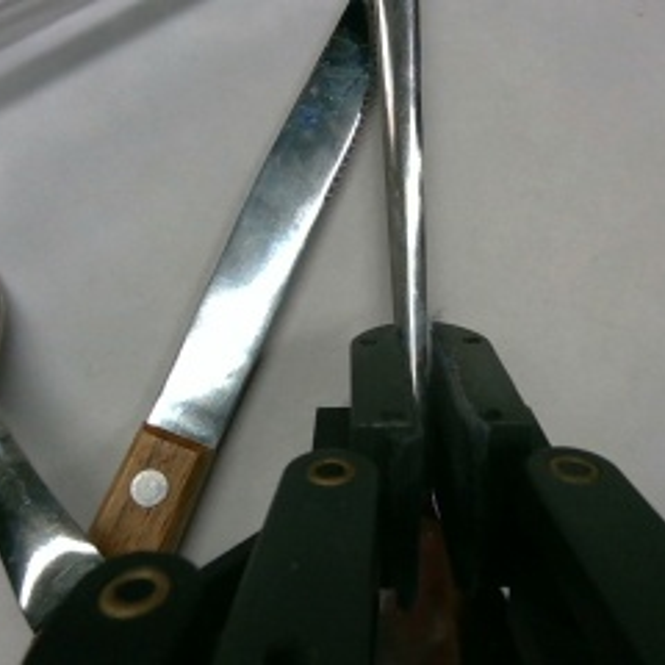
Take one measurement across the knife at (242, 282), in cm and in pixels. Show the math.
True size ≈ 1.5 cm
Edges: (213, 269), (281, 301)
Size in pixels = √((281 - 213)² + (301 - 269)²) = 75 px
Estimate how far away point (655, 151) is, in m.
0.138
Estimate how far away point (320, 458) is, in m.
0.071
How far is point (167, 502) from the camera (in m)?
0.098
